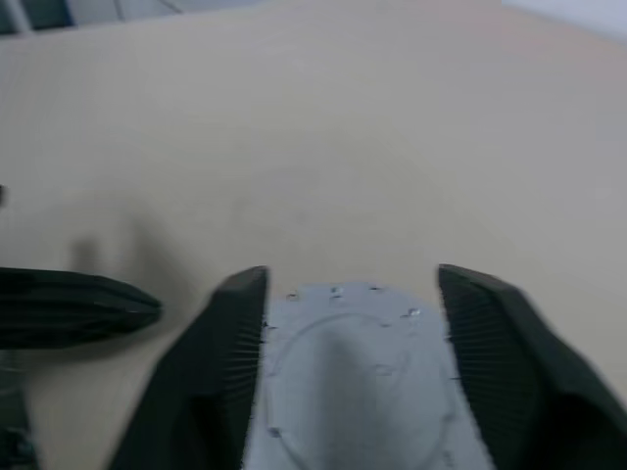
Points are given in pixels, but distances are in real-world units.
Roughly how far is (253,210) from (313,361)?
5.71 inches

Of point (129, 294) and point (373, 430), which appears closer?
point (373, 430)

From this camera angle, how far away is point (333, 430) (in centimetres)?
10.5

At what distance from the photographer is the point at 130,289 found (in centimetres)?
17.7

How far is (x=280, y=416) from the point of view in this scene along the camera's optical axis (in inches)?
4.39

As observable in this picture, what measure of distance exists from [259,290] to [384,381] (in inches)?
1.99

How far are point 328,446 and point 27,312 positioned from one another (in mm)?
134

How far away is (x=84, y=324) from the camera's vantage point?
0.163 m

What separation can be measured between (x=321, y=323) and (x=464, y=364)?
2.30 inches

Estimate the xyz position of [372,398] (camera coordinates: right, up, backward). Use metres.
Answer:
(0.018, -0.046, -0.110)

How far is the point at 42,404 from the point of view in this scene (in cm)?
16.1

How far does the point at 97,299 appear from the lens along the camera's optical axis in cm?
16.6

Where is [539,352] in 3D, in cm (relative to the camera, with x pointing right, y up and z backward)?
(3.8, -1.9, -6.3)

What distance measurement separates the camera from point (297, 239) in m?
0.231

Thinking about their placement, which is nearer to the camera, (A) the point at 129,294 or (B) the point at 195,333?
(B) the point at 195,333

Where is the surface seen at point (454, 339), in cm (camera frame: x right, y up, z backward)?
(3.4, -2.4, -9.0)

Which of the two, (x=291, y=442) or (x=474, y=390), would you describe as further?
(x=291, y=442)

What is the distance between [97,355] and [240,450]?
134mm

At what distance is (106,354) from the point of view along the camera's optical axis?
0.176 meters

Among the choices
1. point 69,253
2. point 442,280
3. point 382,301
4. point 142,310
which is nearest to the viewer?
point 442,280

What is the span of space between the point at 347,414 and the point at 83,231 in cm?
19.9

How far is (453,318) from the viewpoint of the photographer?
9.0 centimetres

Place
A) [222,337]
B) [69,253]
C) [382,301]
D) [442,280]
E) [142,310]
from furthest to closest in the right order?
1. [69,253]
2. [142,310]
3. [382,301]
4. [442,280]
5. [222,337]
